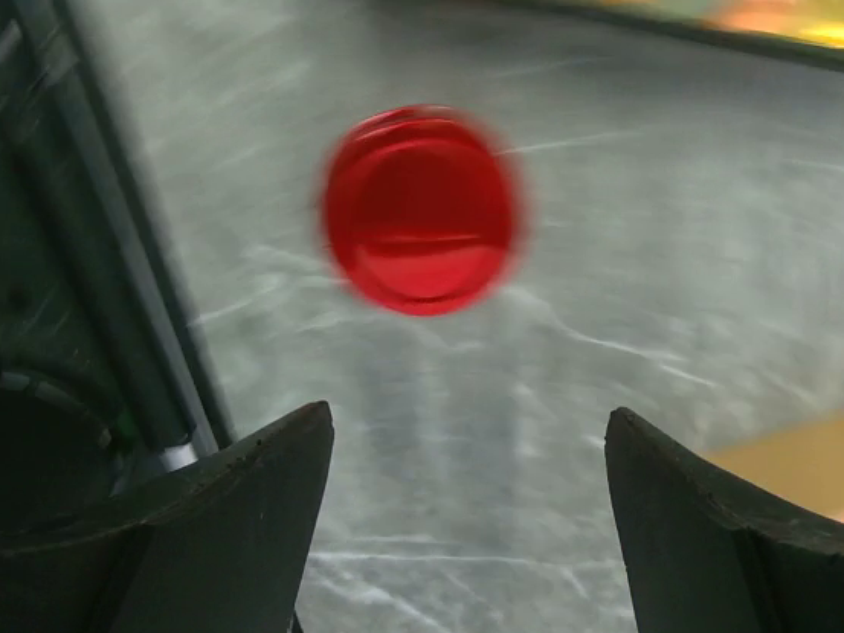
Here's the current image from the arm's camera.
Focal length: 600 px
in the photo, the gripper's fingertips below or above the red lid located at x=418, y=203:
below
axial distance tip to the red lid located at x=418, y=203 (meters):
0.066
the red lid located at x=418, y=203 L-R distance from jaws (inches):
left: 0.6
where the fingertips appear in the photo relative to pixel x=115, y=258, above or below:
below
